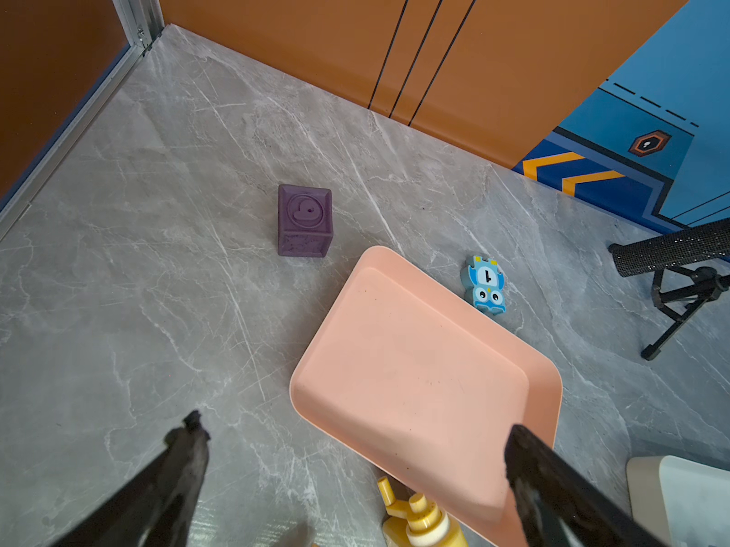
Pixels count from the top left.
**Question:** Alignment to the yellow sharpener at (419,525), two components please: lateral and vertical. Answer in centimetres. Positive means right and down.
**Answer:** 4.5, 17.7

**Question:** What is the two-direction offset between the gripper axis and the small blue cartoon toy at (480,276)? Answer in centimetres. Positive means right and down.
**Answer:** 15.5, 9.8

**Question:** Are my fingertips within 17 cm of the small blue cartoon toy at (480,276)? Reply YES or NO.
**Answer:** NO.

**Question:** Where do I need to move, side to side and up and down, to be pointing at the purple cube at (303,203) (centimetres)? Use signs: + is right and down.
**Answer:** -5.9, 0.0

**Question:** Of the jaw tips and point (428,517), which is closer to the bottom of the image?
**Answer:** Point (428,517).

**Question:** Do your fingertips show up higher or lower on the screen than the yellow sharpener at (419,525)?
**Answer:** Higher.

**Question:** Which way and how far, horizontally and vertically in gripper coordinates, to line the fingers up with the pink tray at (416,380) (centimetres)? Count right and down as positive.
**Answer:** 6.2, 17.0

